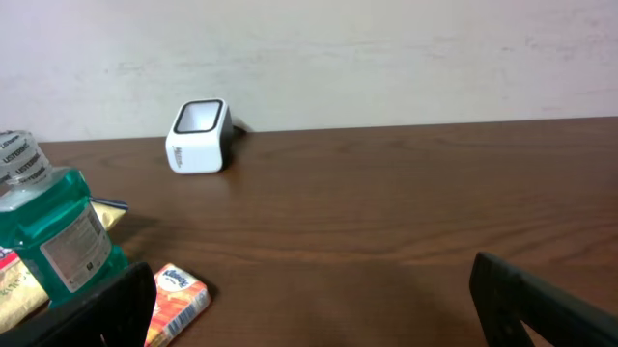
To set a sponge in the same half of the image as the white label seen at (x=75, y=251), should the robot put it in the left or right half?
=> left
If I tell the robot to shift its gripper rightward in the camera frame, will that help it reach the bottle seen at (x=52, y=230)?
=> no
With the picture turned half a revolution, where would the gripper lie relative to the bottle seen at (x=52, y=230), left or right?
=> left
